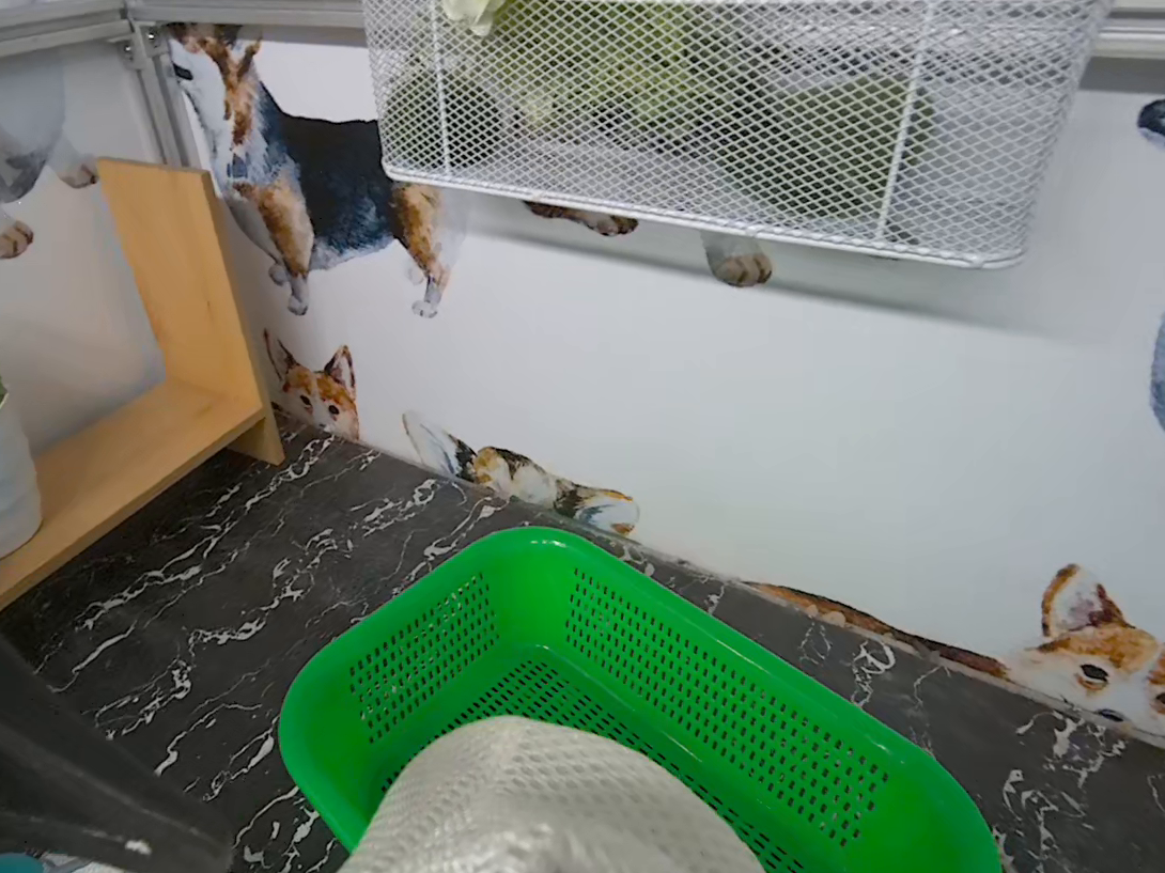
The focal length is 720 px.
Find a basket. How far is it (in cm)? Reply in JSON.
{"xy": [832, 111], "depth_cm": 35.3}
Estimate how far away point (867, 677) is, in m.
0.577
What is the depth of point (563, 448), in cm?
73.1
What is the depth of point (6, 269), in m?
0.682
